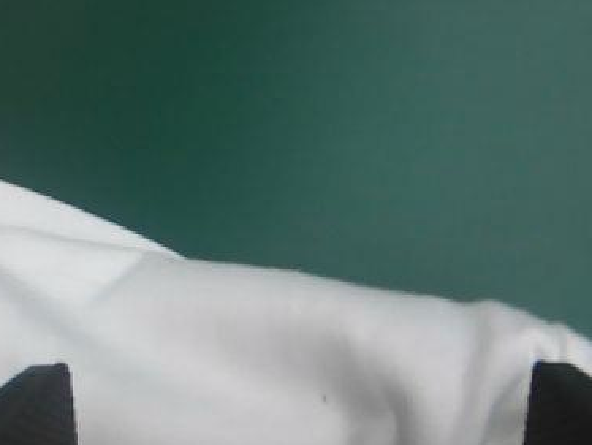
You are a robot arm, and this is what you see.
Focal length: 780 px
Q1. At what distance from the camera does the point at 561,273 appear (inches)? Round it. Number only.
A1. 7

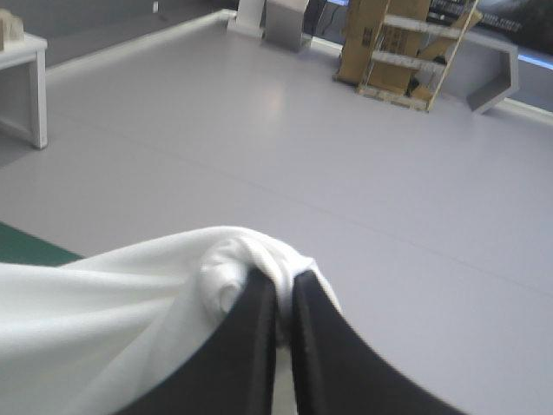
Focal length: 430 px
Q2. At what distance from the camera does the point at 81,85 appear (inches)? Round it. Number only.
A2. 122

